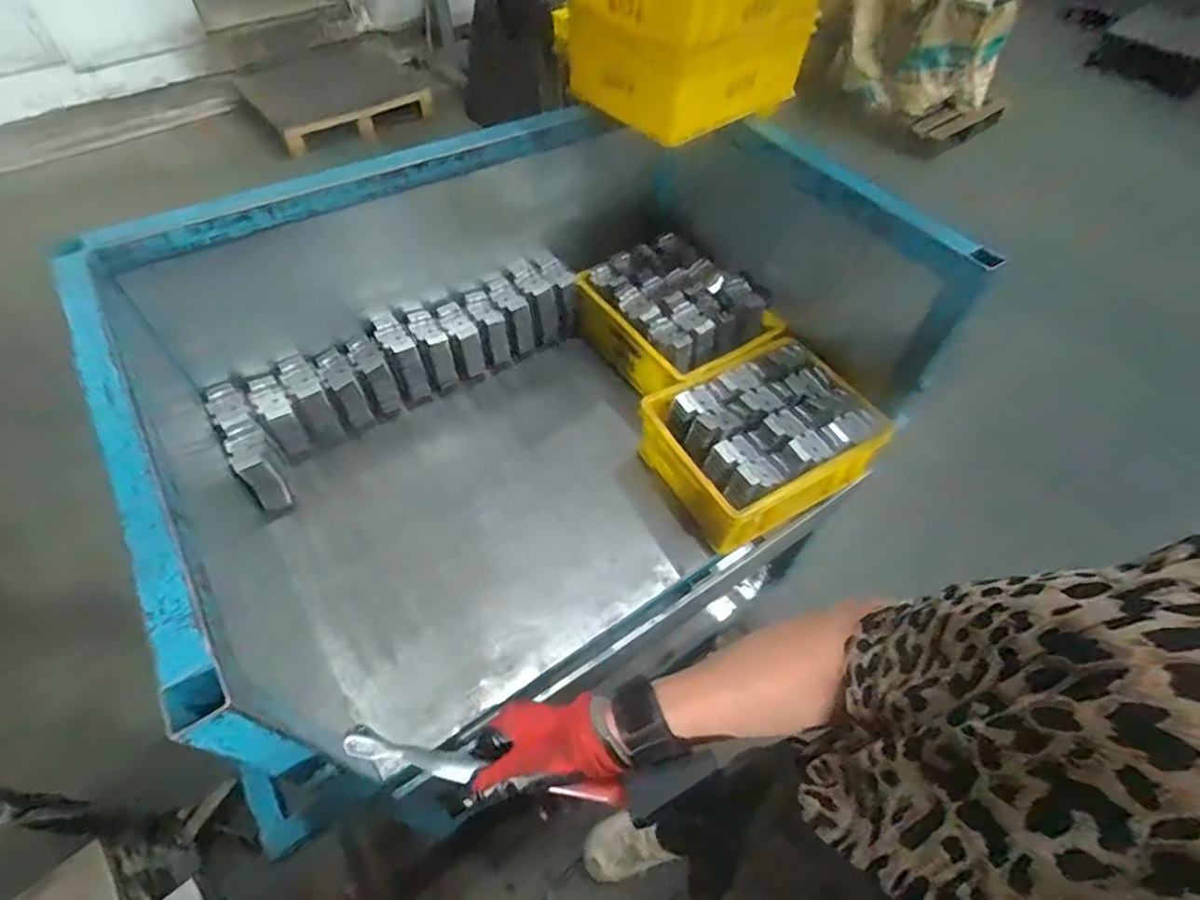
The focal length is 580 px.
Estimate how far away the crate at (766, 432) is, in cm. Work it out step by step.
Edge pixels: (670, 492), (852, 386)
Physical size ≈ 36.0 cm
Size in the image = sqrt((852 - 670)^2 + (492 - 386)^2) = 211 px
Depth = focal length * physical size / size in the image = 580 * 36.0 / 211 = 99.0 cm
